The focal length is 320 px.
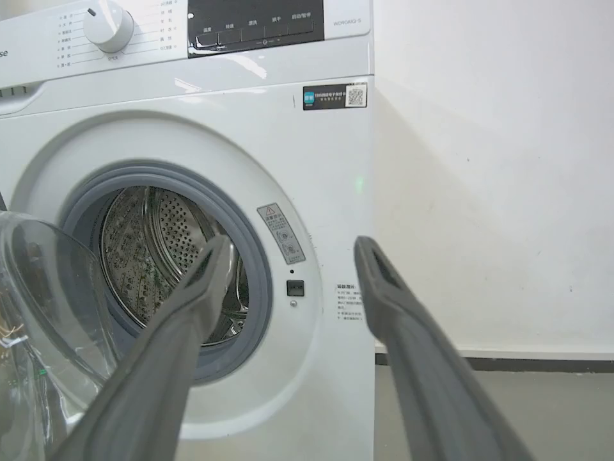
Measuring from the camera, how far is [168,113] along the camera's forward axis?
35.7 cm

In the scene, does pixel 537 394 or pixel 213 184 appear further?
pixel 537 394

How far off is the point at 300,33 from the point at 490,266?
30.73 inches

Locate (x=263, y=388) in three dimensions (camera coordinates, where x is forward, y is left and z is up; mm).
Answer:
(450, 64, -228)

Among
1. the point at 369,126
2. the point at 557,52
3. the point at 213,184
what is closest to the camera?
the point at 369,126

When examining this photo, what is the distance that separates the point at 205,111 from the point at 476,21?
2.313ft

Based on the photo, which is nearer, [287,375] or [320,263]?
[320,263]

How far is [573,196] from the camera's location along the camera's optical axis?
0.790m

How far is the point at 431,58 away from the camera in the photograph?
747 mm

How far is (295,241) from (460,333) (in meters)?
0.740

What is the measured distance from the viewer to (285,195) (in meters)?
0.364

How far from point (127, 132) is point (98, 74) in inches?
2.93

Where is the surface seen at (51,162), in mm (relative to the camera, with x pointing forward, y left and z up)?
(404, 354, 95)

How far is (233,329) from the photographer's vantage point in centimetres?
47.0

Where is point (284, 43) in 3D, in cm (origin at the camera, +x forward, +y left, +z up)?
(33.1, 2.4, 20.0)

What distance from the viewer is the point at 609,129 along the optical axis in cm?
73.9

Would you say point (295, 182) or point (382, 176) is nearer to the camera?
point (295, 182)

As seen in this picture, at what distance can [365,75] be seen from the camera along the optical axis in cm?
32.5

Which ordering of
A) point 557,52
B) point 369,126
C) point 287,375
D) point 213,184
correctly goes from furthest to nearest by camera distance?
point 557,52, point 287,375, point 213,184, point 369,126

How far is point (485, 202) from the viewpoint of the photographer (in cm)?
81.6

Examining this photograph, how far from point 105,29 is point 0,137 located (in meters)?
0.225

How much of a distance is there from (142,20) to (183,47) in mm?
60

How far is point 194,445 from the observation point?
1.555 ft
